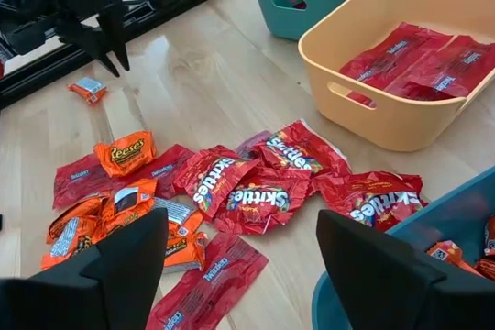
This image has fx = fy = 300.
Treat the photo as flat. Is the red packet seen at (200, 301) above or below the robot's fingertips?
Below
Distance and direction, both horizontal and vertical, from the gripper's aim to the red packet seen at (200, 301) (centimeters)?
2.4 left and 13.2 down
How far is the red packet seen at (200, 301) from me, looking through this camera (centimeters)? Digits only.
24.2
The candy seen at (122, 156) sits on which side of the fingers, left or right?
left
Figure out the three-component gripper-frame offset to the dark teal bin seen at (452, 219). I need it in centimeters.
14.0 right, 4.2 down and 7.0 forward
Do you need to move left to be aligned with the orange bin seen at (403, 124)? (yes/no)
No
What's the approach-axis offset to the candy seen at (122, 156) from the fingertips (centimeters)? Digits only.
23.5
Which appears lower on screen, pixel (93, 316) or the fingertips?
Pixel (93, 316)
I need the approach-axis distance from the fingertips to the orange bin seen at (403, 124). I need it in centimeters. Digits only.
13.3
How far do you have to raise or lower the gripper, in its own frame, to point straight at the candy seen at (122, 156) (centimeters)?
5.5 down
